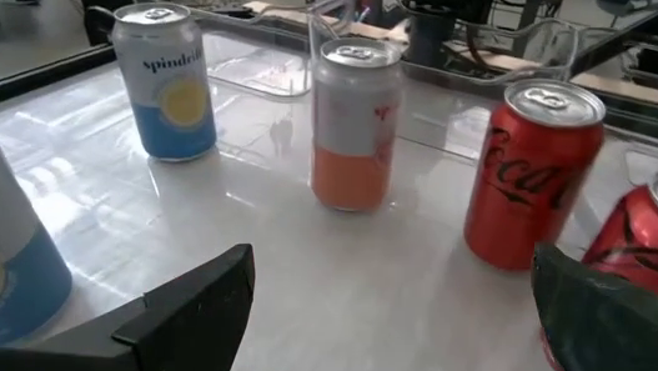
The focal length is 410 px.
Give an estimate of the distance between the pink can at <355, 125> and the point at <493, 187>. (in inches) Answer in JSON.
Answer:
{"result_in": 4}
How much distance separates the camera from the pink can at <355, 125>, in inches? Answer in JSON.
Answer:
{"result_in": 11}
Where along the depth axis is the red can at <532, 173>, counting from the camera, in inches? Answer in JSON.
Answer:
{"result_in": 9}
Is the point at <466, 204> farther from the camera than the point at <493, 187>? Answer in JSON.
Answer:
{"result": true}
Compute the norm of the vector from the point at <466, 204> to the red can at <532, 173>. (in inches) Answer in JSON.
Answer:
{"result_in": 5}
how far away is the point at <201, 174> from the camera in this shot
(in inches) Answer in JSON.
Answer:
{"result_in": 15}
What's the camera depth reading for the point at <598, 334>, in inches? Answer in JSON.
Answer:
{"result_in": 3}
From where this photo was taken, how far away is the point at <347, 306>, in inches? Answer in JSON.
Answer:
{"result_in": 10}
